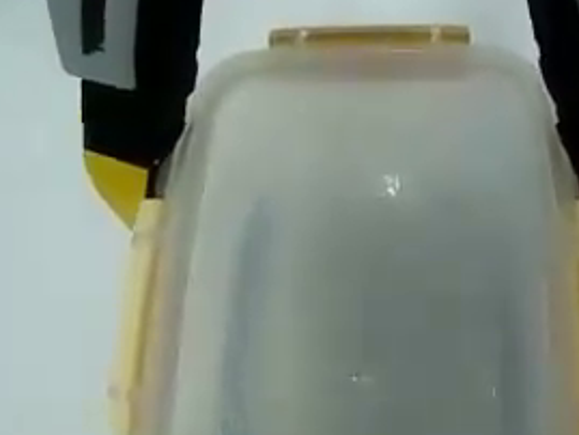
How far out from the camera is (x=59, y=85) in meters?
0.277

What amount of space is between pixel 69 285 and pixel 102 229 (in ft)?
0.104

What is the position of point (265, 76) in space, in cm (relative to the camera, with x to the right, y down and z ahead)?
(-1.0, -5.1, 16.1)

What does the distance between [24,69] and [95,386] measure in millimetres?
257

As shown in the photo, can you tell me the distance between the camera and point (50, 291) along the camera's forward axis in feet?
0.676

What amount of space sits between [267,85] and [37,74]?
23.5 cm

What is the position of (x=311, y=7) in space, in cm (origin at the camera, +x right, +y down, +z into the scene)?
(0.8, -12.4, 25.1)

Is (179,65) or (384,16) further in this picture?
(384,16)

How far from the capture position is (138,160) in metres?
0.118

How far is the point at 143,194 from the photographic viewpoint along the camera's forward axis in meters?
0.125

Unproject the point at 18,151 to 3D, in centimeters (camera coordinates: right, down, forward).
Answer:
(-18.0, -4.6, 26.0)

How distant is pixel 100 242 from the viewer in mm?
210

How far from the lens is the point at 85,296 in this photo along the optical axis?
0.656 feet

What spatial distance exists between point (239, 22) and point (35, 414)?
23.7 centimetres

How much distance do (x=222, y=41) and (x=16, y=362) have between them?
20.5 centimetres

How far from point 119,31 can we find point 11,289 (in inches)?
7.34

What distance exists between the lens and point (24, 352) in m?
0.196

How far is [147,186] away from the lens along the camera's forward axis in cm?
12.4

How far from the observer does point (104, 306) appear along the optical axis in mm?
195
